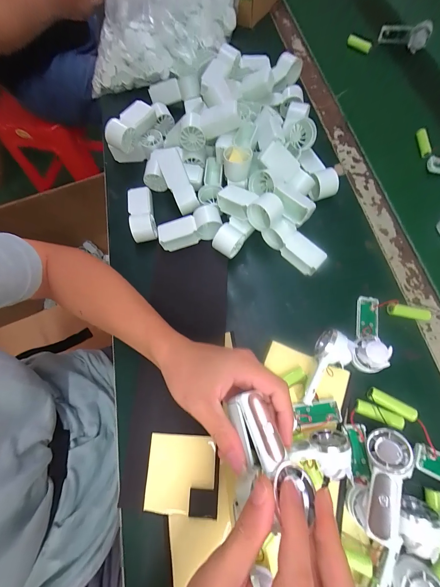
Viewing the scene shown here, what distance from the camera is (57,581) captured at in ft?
1.038

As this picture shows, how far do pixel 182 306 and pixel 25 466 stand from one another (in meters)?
0.269

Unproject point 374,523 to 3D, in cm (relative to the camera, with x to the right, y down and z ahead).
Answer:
(13.9, 20.7, 22.8)

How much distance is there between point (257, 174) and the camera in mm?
356

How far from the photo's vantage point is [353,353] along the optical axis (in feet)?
0.980

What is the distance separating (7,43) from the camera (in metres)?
0.526

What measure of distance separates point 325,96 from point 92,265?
50.6 centimetres

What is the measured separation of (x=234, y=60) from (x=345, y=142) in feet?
0.796

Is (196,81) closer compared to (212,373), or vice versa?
(212,373)

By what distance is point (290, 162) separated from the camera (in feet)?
1.197

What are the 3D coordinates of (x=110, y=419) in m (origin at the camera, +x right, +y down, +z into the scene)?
(-0.178, 0.204, 0.412)

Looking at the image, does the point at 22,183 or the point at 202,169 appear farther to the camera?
the point at 22,183

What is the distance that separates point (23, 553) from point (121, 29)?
0.737 metres

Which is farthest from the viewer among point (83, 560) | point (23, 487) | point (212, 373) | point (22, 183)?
point (22, 183)

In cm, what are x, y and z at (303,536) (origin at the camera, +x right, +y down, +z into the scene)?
(4.9, 14.3, 14.9)

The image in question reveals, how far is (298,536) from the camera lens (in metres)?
0.150

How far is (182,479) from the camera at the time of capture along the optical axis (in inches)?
11.32

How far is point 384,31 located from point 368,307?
0.642 metres

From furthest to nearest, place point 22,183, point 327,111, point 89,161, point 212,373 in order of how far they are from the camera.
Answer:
point 22,183 > point 89,161 > point 327,111 > point 212,373

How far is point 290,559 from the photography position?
5.64 inches

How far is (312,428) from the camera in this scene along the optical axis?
28.8 centimetres

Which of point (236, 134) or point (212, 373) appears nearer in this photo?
point (212, 373)

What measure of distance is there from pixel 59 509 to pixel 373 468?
1.221 ft
